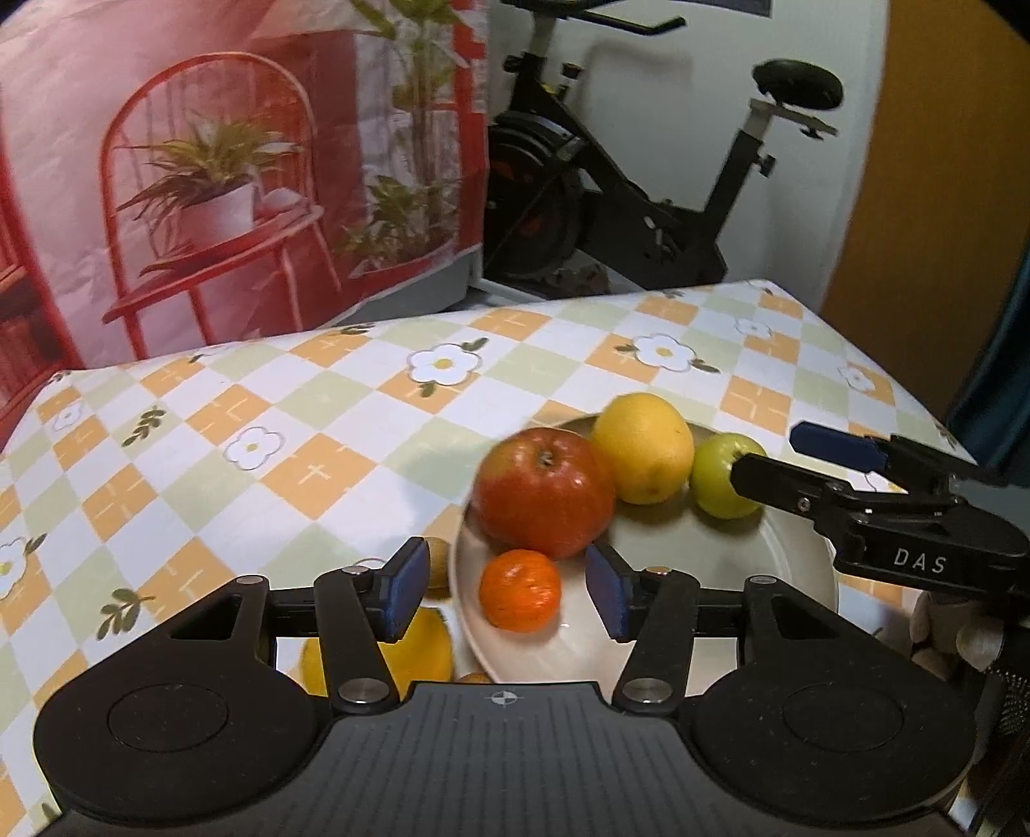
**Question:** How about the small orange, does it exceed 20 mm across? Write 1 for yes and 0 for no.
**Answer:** 1

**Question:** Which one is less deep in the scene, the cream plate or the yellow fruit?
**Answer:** the yellow fruit

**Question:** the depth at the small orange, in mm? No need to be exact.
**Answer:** 194 mm

